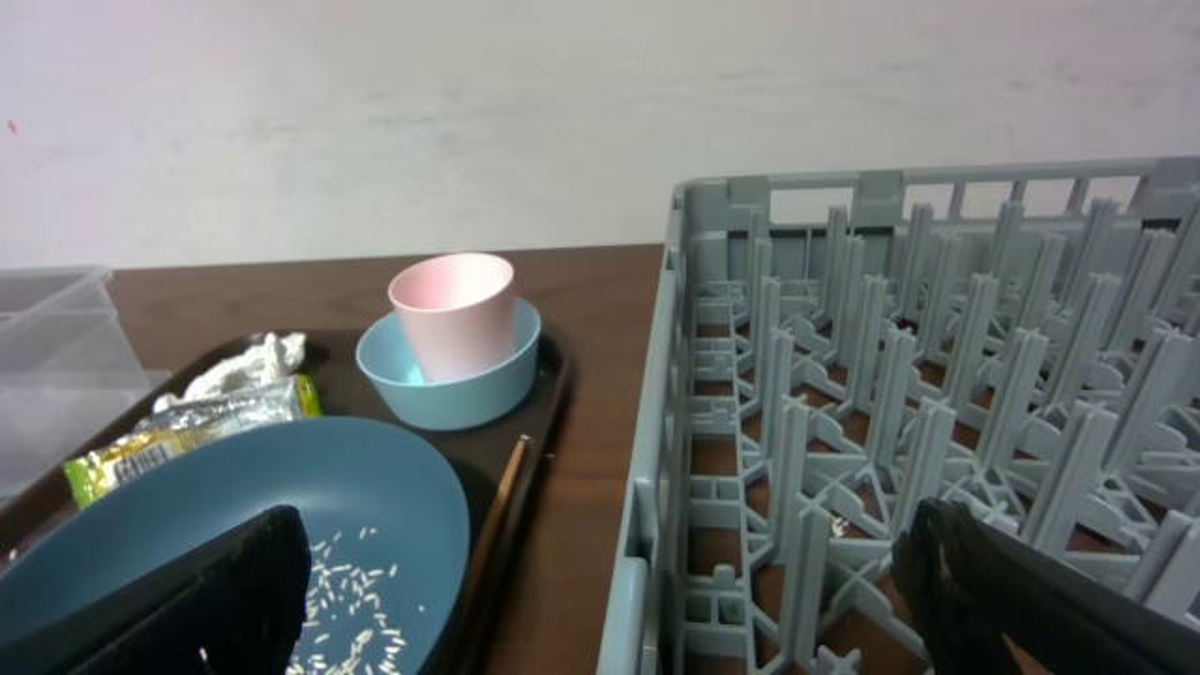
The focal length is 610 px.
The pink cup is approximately 6.6 centimetres in width.
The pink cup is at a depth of 34.0 centimetres.
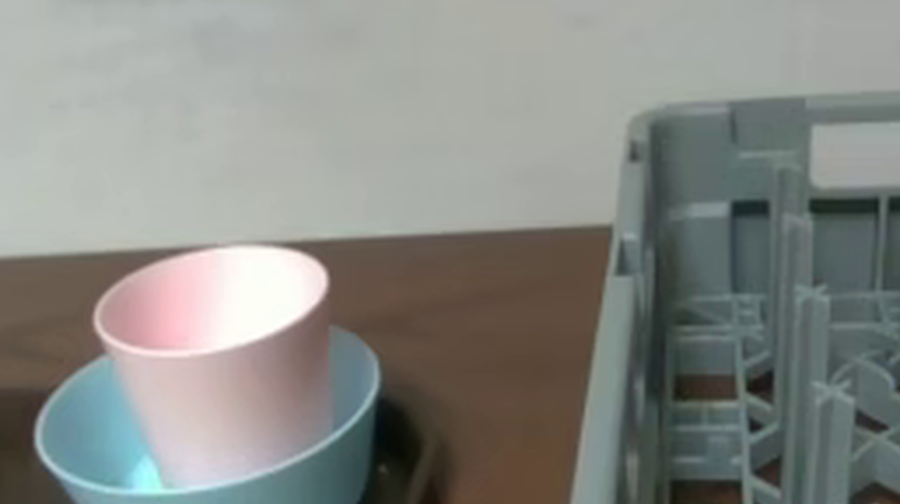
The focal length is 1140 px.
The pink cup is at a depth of 39.0 centimetres.
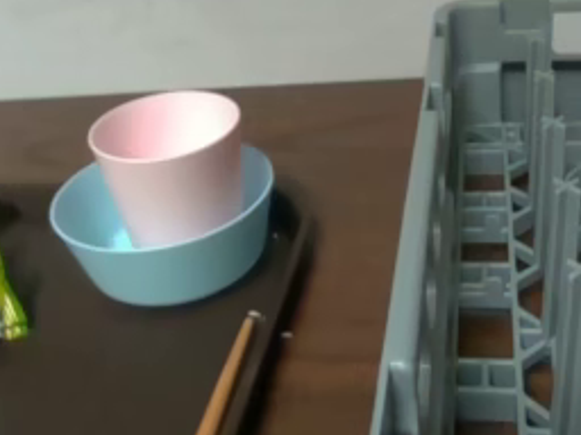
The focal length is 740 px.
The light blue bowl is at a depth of 36.0 centimetres.
